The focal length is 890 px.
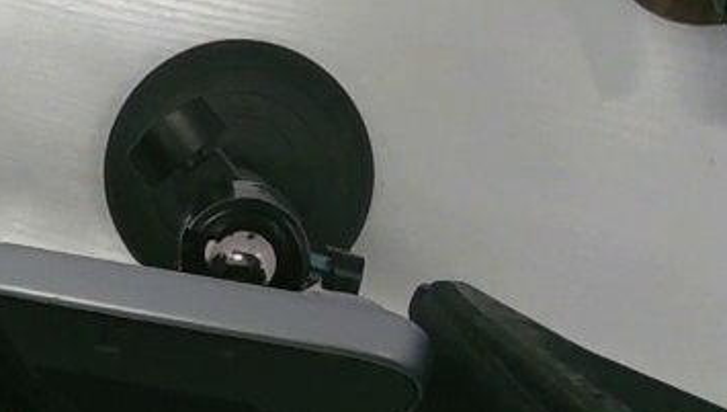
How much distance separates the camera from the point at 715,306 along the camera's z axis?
1.389ft

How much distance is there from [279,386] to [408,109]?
257 millimetres

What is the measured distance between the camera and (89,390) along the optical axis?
148mm

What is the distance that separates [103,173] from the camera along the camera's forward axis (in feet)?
1.185

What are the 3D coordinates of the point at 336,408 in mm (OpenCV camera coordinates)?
(-5, 33, 146)

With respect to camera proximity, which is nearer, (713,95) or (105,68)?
(105,68)

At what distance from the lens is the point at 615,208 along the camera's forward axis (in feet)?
1.341

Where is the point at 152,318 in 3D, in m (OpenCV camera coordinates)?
(-0.030, 0.016, 0.125)

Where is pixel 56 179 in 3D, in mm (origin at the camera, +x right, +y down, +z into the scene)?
(-132, -11, 365)

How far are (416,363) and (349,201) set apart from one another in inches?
9.50

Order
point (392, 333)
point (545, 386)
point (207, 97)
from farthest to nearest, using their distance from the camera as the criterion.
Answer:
1. point (207, 97)
2. point (392, 333)
3. point (545, 386)

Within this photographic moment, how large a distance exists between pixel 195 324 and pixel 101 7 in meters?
0.267

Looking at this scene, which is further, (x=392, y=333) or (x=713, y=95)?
(x=713, y=95)

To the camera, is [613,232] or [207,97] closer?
[207,97]

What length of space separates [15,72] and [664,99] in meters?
0.277

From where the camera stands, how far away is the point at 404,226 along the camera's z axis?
39.4 cm

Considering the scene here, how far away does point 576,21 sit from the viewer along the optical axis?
0.394 metres

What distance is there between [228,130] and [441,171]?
0.315 ft

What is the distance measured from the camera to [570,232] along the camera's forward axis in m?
0.407

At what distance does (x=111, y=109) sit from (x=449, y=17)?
0.486 feet

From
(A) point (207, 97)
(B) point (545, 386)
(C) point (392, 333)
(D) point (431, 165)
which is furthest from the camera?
(D) point (431, 165)

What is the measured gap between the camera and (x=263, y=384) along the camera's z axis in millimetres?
141

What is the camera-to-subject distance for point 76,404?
15.5 centimetres
